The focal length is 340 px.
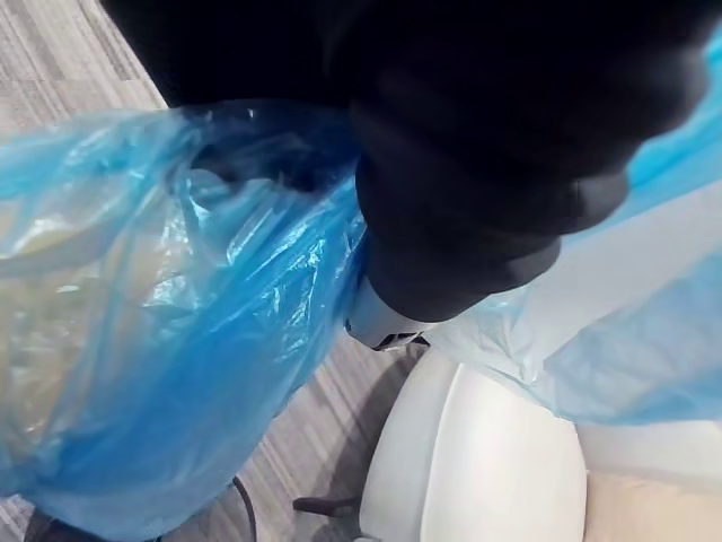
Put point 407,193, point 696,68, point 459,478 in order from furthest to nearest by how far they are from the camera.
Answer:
point 459,478, point 407,193, point 696,68

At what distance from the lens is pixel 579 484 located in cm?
76.4

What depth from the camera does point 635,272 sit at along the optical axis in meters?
0.136

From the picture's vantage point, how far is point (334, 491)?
774 millimetres

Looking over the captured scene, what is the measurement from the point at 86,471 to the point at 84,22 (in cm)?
85.0

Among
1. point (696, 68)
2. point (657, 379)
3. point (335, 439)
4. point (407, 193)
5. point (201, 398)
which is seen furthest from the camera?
point (335, 439)

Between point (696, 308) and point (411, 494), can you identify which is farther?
point (411, 494)

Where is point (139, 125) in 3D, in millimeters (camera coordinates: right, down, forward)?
(-76, -50, 113)

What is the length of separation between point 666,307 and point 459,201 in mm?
123

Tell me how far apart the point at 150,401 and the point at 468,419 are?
564 millimetres

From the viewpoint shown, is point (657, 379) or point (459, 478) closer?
point (657, 379)

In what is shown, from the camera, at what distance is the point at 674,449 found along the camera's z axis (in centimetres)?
81.9

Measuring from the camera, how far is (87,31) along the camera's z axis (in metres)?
0.612

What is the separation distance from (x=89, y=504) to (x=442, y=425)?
1.809ft

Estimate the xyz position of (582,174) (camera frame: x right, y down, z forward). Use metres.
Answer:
(0.034, -0.017, 0.056)

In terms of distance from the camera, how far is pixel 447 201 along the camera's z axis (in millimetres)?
66

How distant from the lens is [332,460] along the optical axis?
78.7 cm

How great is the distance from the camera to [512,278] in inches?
3.07

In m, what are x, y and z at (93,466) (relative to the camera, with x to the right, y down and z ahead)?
(-0.083, 0.056, 0.101)

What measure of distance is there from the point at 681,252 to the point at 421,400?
23.64 inches

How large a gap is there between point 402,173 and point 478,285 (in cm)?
3.3

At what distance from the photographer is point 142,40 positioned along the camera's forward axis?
0.281 ft

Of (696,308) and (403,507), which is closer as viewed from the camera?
(696,308)
